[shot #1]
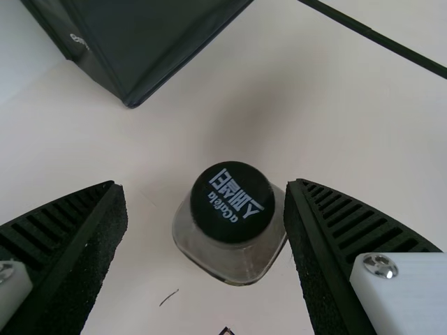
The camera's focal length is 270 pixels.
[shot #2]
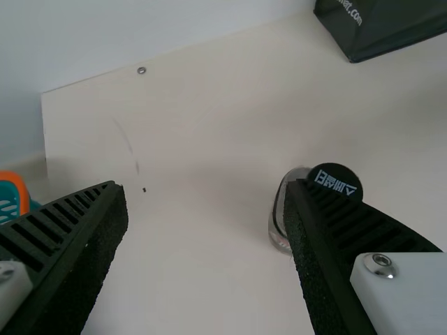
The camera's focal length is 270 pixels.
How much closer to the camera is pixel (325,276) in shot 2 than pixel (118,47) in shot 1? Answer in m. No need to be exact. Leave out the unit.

0.20

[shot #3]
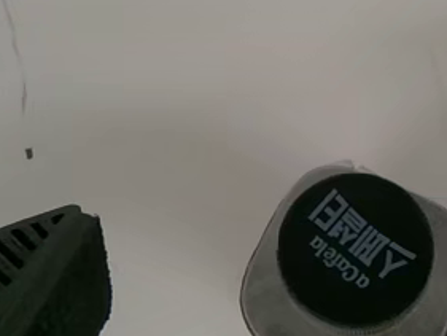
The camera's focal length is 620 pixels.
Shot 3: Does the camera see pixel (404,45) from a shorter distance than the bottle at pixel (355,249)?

No

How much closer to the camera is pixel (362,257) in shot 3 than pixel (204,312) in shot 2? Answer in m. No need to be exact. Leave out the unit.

0.16

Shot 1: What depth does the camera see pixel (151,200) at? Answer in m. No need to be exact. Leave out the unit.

0.29

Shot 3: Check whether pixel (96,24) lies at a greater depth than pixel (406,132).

Yes

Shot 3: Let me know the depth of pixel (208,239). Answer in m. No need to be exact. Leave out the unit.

0.33

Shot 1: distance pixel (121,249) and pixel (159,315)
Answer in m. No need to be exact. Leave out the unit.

0.07

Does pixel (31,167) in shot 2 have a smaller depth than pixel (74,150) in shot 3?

No

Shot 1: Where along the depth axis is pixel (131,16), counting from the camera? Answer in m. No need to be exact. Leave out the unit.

0.26

